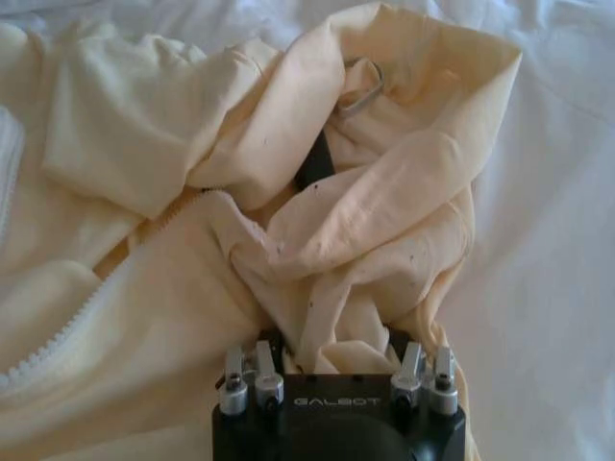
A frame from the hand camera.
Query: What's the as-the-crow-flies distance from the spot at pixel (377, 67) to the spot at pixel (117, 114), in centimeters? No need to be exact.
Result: Approximately 24 cm
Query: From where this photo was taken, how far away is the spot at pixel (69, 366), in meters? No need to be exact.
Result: Approximately 0.16 m
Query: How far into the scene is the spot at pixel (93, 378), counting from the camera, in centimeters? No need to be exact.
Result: Approximately 17 cm
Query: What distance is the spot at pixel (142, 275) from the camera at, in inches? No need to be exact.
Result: Approximately 8 in
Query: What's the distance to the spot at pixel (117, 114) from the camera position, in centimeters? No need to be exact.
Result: Approximately 22 cm
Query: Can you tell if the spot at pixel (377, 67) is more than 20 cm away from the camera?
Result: Yes
